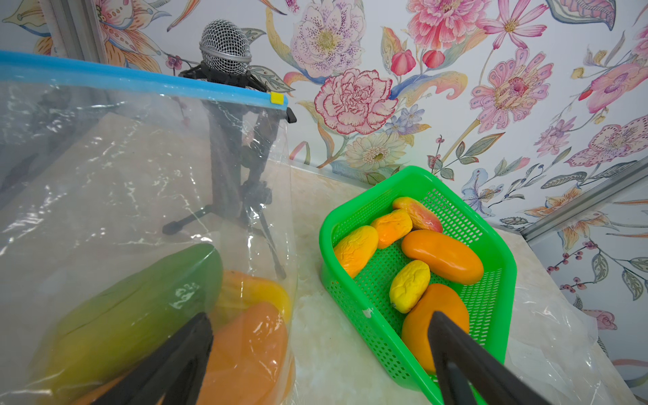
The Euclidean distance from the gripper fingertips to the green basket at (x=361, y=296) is 17 cm.
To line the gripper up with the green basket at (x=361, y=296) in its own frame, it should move 4 cm to the right and 12 cm down.
